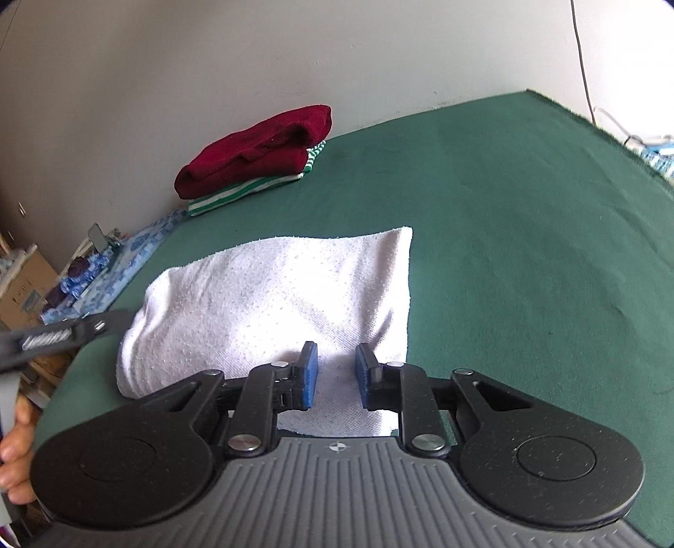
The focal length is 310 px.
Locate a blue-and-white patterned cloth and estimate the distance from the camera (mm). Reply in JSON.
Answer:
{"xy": [139, 249], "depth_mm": 654}

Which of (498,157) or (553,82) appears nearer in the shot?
(498,157)

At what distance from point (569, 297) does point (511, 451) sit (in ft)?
0.51

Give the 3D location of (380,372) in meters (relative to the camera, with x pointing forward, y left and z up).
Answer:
(0.099, -0.013, -0.031)

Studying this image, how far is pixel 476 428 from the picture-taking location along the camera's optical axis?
0.06 m

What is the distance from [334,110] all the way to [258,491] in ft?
2.03

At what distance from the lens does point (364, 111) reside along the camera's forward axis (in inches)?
21.17

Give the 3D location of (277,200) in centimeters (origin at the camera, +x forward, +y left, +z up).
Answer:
(45.3, 9.4, 11.6)

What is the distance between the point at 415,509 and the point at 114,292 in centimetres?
71.7

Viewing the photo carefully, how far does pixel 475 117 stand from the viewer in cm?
41.9

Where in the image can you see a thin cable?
(581, 63)

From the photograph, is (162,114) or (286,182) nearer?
(286,182)

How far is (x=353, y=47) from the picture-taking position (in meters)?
0.45

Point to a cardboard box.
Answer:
(25, 287)

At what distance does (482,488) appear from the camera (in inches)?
1.61

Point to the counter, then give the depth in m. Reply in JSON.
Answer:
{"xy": [527, 236], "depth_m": 0.208}

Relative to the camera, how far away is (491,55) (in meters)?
0.40

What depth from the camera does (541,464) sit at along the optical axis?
0.04m

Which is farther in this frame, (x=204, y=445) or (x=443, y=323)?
(x=443, y=323)

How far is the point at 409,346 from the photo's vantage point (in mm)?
184

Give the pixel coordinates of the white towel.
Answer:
[273,295]

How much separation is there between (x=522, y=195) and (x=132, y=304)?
0.53m
